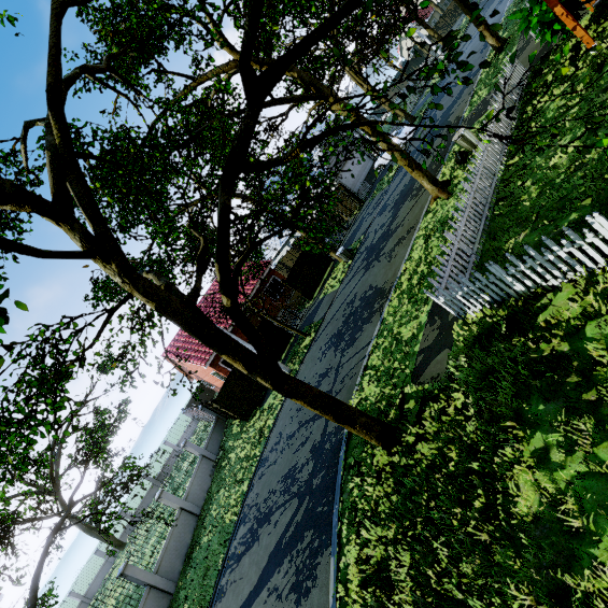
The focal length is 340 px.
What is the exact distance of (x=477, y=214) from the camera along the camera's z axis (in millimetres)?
9530

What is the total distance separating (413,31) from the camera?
4263 mm

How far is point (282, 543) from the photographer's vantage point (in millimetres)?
9621

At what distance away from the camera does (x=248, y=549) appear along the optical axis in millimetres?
11303

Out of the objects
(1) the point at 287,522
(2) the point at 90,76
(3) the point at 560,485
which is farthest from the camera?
(1) the point at 287,522

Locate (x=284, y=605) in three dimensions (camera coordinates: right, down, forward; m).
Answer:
(-0.45, 7.09, 7.99)

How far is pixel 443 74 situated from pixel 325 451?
9737 mm

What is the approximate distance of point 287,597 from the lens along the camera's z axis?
8.04 metres

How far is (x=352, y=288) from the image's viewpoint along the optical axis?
18.1m

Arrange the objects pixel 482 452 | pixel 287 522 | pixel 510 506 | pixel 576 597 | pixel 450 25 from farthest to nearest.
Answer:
pixel 450 25, pixel 287 522, pixel 482 452, pixel 510 506, pixel 576 597

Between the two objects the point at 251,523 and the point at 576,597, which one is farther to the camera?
the point at 251,523

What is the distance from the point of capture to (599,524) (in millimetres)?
3680

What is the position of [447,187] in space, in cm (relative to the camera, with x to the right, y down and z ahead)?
(589, -476, 1411)

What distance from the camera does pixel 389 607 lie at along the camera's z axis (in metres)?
5.48

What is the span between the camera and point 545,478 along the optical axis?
4.43 metres

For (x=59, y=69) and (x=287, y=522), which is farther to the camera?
(x=287, y=522)

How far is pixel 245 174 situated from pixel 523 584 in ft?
64.1

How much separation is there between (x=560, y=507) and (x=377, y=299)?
10557 mm

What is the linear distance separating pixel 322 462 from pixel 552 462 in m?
7.01

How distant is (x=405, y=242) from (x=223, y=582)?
47.7 ft

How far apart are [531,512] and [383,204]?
21.1 meters

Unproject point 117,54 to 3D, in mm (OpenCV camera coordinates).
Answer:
(-5139, -6900, 9770)
